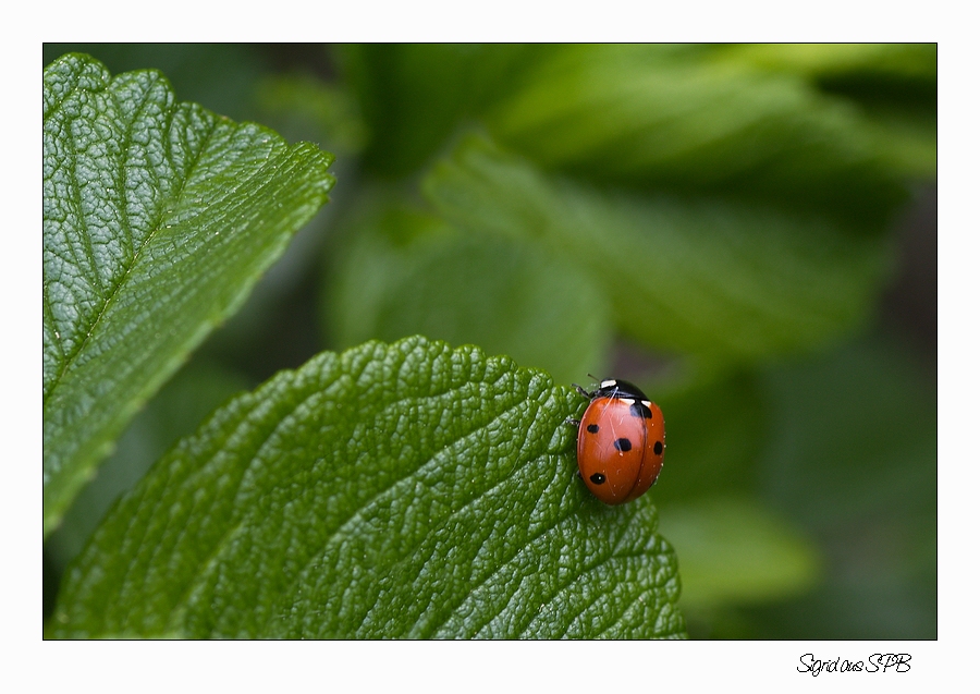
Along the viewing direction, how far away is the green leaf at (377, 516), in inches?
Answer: The green leaf at (377, 516) sits about 2.9 in away.
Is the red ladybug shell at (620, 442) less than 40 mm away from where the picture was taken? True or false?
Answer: False
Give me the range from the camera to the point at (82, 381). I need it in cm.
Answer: 7.2 cm from the camera.
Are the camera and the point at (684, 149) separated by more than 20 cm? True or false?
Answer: False
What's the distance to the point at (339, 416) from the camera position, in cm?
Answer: Around 7.4 cm.
